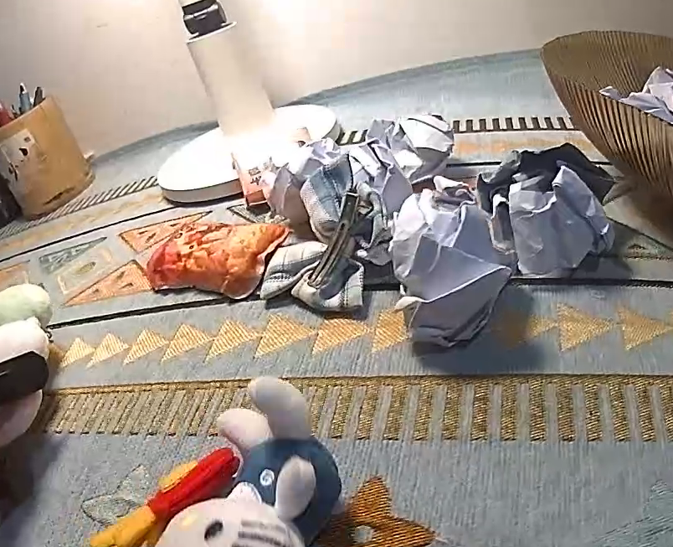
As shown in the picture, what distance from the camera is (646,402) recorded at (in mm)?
162

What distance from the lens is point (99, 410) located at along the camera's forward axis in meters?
0.228

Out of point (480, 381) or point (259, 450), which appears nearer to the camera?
point (259, 450)

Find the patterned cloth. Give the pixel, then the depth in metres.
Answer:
[542, 504], 0.141 metres

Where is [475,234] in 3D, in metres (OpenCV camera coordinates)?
(0.052, -0.017, 0.190)

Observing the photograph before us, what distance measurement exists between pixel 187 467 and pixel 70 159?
462 millimetres

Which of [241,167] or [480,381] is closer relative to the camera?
[480,381]

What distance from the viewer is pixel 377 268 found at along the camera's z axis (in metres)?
0.251

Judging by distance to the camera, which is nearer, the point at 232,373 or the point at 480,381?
the point at 480,381

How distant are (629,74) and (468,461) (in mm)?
336

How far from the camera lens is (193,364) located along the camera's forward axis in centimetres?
23.6

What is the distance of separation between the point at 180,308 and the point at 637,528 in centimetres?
24.5

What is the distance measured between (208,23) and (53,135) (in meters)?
0.225

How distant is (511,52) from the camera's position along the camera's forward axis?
1.412 ft

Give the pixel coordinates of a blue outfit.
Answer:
(308,462)

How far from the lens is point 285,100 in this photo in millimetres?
504

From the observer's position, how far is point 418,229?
0.193m

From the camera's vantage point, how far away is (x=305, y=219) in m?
0.306

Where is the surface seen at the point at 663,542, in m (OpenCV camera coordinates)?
(0.104, 0.073, 0.119)
